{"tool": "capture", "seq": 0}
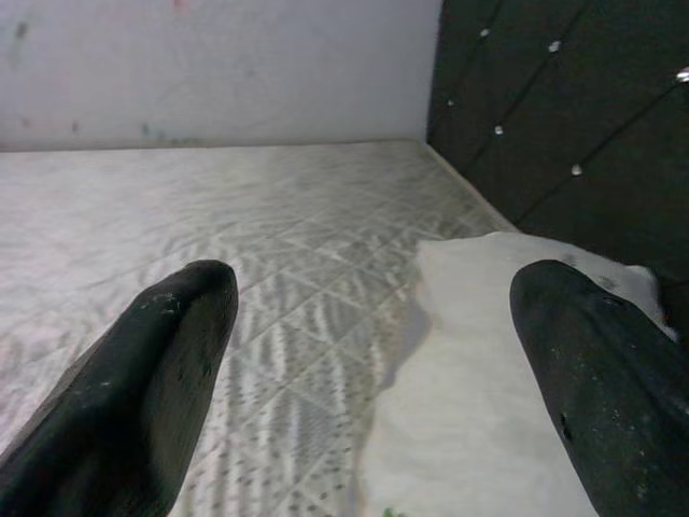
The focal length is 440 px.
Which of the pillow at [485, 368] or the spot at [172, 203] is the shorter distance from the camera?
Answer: pillow at [485, 368]
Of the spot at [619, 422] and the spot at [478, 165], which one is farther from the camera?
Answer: spot at [478, 165]
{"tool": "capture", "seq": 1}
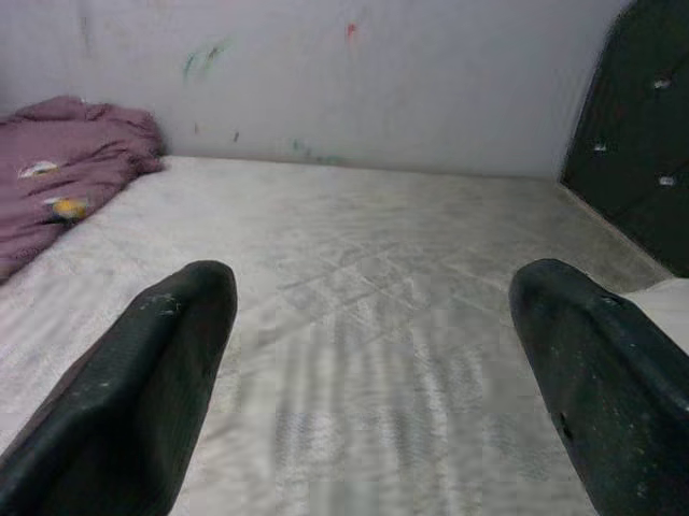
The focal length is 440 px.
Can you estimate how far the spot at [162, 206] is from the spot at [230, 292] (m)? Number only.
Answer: 0.995
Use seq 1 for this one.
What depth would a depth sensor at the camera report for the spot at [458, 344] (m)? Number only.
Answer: 0.675
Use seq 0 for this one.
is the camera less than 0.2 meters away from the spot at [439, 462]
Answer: no
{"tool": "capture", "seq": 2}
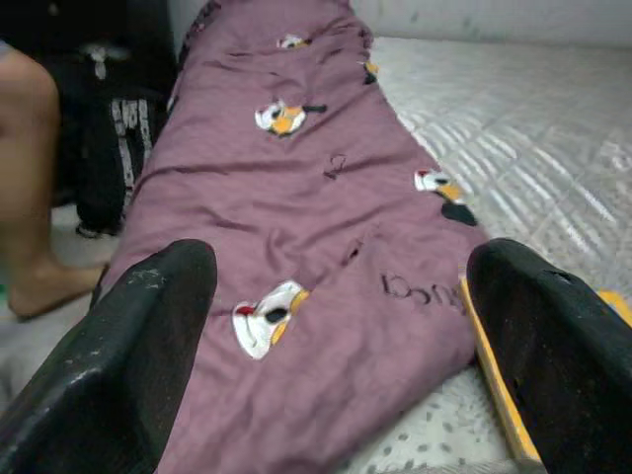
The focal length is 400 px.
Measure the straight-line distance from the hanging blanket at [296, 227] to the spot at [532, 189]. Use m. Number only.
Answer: 0.386
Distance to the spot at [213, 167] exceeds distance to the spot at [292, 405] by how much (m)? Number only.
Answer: 0.299
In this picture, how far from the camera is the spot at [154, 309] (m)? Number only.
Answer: 0.066
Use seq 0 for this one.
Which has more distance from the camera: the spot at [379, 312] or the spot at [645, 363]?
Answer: spot at [379, 312]
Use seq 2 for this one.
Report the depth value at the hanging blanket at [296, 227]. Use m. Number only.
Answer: 0.463
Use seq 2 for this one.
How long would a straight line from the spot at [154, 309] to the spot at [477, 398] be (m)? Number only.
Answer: 0.335
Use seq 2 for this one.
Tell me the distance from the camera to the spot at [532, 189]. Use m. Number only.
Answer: 0.609
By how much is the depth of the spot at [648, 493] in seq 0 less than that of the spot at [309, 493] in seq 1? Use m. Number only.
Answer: 0.394
